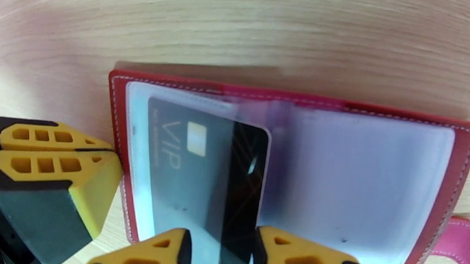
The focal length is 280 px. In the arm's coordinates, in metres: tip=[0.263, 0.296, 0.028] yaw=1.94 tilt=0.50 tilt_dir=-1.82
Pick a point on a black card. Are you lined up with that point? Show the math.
Black card: pixel (209, 178)
Where the gripper would land: (225, 237)
Gap right in the picture ≈ -0.007 m
Gap up in the picture ≈ 0.022 m
Picture right, in the arm's axes = (cos(yaw), sin(yaw)) = (cos(1.94), sin(1.94)) = (-0.361, 0.933)
Picture up, in the arm's axes = (-sin(yaw), cos(yaw)) = (-0.933, -0.361)
Move = gap right × picture right + gap up × picture up = -0.007 × (-0.361, 0.933) + 0.022 × (-0.933, -0.361) = (-0.018, -0.014) m
New position = tip + move = (0.263, 0.296) + (-0.018, -0.014) = (0.245, 0.282) m
Length of the move = √((-0.018)² + (-0.014)²) = 0.023 m
Lined up (within 0.02 m)? 0.023 ≥ 0.02, so no
